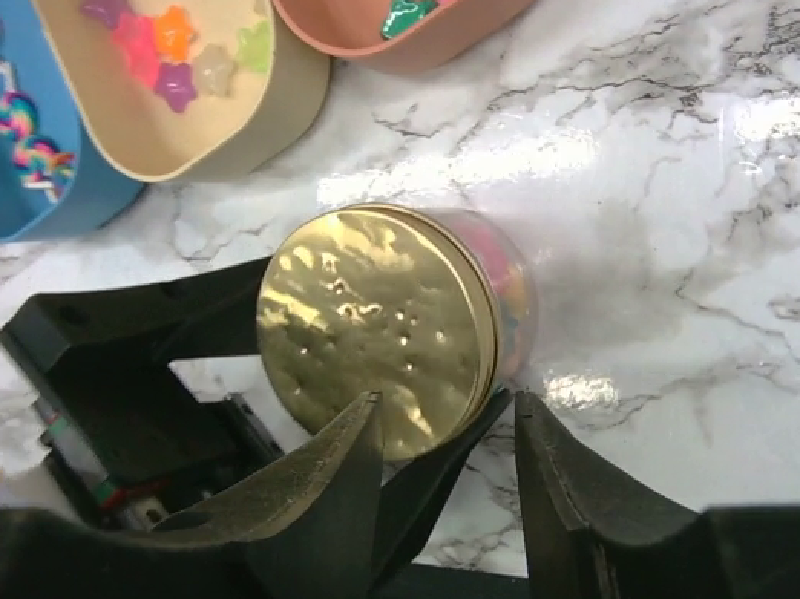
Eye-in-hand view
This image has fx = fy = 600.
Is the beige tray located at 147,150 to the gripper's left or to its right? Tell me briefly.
I'm going with left.

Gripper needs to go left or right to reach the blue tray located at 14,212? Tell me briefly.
Left, judging by the image.

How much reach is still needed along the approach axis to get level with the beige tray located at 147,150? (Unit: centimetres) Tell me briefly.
About 14.7 centimetres along the axis.

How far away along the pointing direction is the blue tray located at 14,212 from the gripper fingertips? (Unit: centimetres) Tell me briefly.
Around 16.3 centimetres forward.

